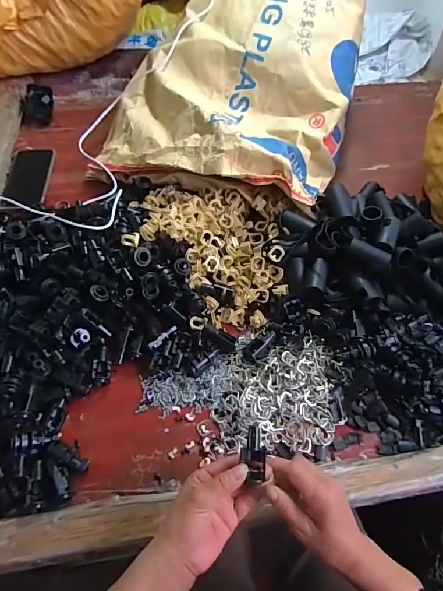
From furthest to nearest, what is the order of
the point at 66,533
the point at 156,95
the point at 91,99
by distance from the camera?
the point at 91,99
the point at 156,95
the point at 66,533

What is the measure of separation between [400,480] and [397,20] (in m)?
1.204

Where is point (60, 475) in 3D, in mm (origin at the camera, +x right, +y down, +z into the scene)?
(-185, 208, 433)

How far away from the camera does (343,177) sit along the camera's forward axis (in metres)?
0.780

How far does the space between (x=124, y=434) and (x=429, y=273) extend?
487mm

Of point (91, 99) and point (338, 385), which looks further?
point (91, 99)

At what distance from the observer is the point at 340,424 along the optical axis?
48.3 cm

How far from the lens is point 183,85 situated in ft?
2.397

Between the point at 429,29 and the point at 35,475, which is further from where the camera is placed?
the point at 429,29

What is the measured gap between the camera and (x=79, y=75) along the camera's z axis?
38.06 inches

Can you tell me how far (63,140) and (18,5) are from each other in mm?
282

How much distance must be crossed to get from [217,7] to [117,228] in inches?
19.77

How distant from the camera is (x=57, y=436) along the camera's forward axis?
1.560 ft

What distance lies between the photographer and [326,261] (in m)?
0.572

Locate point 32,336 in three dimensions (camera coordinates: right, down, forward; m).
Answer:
(-0.245, 0.054, 0.497)

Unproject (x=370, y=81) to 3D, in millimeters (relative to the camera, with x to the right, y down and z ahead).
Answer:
(396, -565, 998)

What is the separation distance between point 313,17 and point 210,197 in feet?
1.236

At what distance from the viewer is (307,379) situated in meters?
0.507

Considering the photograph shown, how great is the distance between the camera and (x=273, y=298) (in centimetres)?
57.5

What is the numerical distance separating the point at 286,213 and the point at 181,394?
32.9 centimetres

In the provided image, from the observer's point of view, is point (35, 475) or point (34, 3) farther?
point (34, 3)

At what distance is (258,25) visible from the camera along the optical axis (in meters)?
0.705

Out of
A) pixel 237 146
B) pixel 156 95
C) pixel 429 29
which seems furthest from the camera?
pixel 429 29
